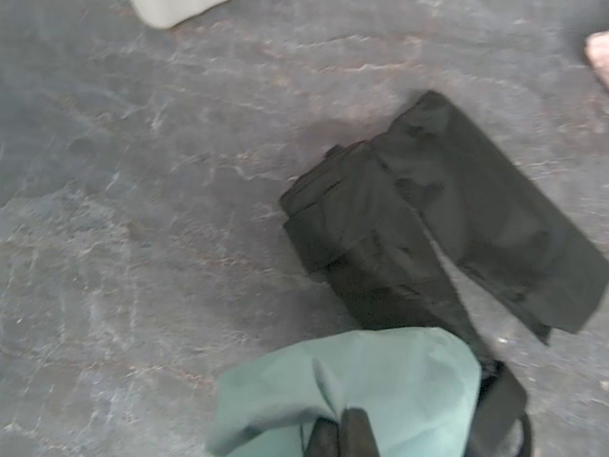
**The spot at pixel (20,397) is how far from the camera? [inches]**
The camera is 8.8 in from the spot at pixel (20,397).

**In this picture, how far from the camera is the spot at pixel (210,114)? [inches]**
Roughly 10.3 in from the viewpoint.

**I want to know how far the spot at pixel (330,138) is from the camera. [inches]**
Close to 10.5 in.

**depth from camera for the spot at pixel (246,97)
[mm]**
Looks like 267 mm.

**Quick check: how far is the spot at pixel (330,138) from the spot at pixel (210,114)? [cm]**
About 7.9 cm apart.

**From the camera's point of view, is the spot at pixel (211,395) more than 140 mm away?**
yes

